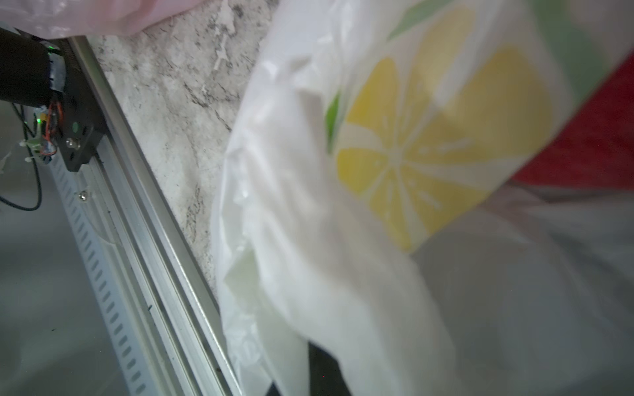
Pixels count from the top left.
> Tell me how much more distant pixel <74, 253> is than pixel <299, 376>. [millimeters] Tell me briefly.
189 mm, approximately.
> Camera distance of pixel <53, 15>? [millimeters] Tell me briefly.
Close to 138 mm.
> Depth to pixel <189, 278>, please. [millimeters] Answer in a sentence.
Its depth is about 175 mm.
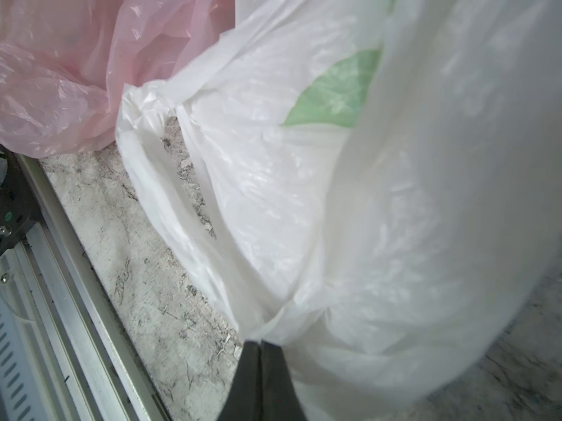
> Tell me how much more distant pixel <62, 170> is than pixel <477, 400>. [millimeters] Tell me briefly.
106 mm, approximately.
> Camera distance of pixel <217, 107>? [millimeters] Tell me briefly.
Close to 87 mm.
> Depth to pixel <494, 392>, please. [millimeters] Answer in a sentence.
Its depth is about 159 mm.
